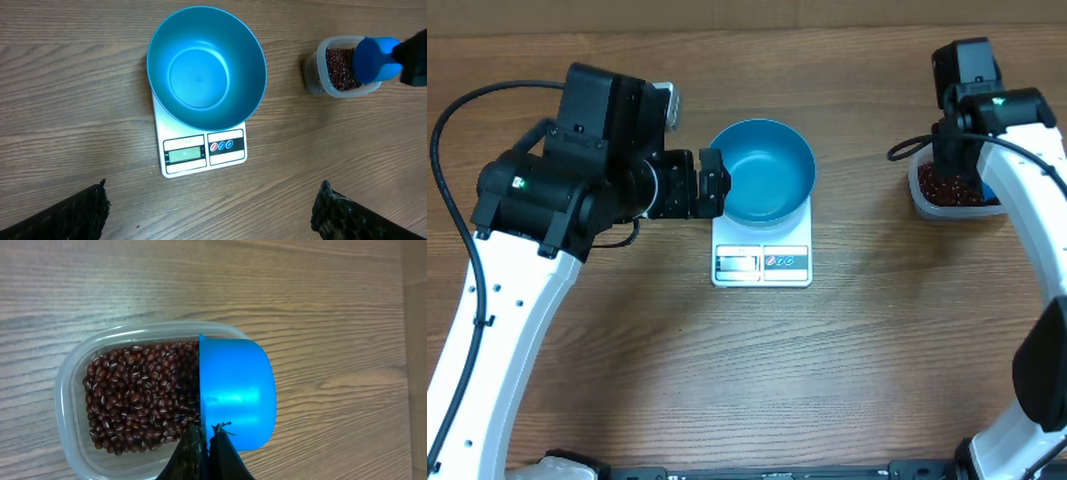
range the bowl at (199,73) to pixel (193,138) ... 10.6 cm
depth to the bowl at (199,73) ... 34.5 cm
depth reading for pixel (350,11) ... 53.1 cm
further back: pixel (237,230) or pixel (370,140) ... pixel (370,140)
